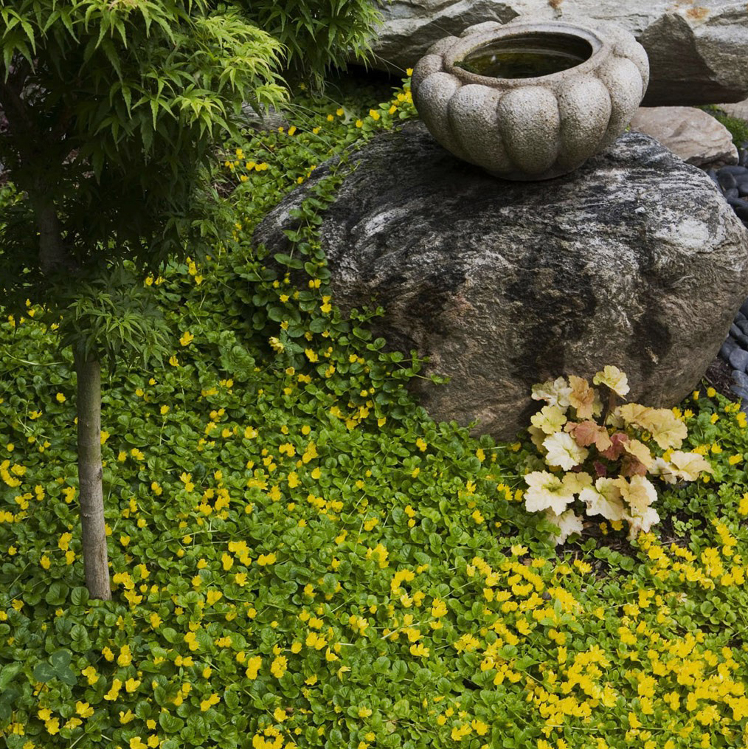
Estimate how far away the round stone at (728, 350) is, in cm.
472.3
